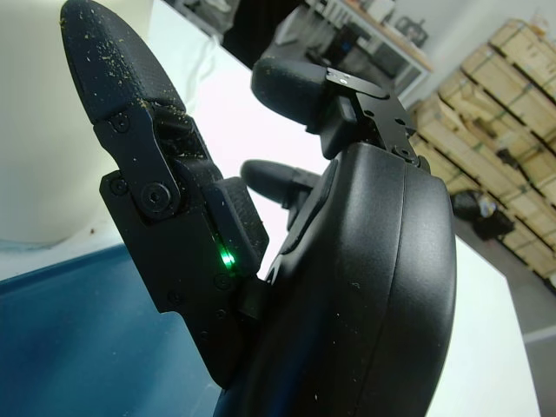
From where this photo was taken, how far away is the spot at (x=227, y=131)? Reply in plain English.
The spot at (x=227, y=131) appears at a camera distance of 36.1 cm.
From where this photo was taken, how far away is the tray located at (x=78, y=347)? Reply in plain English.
The tray located at (x=78, y=347) appears at a camera distance of 15.2 cm.
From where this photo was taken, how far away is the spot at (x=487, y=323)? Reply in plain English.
The spot at (x=487, y=323) appears at a camera distance of 40.6 cm.
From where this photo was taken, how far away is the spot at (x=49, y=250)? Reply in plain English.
The spot at (x=49, y=250) appears at a camera distance of 17.8 cm.
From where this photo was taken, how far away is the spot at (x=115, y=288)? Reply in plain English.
The spot at (x=115, y=288) appears at a camera distance of 18.1 cm.
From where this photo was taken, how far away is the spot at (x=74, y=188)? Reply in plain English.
The spot at (x=74, y=188) appears at a camera distance of 16.7 cm.
